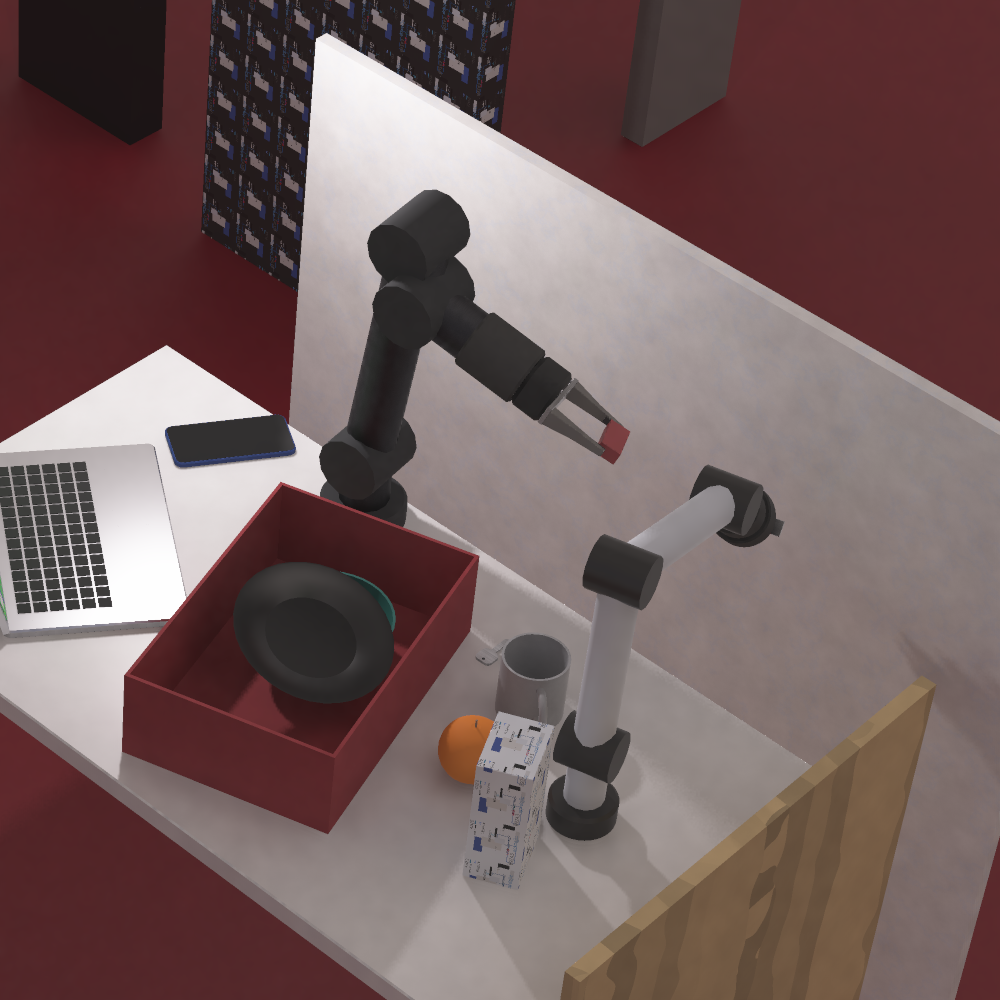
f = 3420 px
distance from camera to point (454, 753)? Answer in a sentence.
From the viewpoint of this photo, point (454, 753) is 3.83 m away.
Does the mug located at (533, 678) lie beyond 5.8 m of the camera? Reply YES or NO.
NO.
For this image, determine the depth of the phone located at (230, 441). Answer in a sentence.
From where the picture was taken, the phone located at (230, 441) is about 4.27 m away.
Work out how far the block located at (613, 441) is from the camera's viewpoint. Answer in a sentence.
Looking through the camera, the block located at (613, 441) is about 3.88 m away.
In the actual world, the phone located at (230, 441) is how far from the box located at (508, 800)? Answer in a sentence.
The straight-line distance between the phone located at (230, 441) and the box located at (508, 800) is 0.80 m.
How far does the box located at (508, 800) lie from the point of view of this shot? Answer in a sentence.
Measured from the camera, the box located at (508, 800) is 3.67 m away.
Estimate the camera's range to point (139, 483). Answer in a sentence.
The camera's distance to point (139, 483) comes out to 4.19 m.
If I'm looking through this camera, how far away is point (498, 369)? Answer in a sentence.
Relative to the camera, point (498, 369) sits at a depth of 3.86 m.
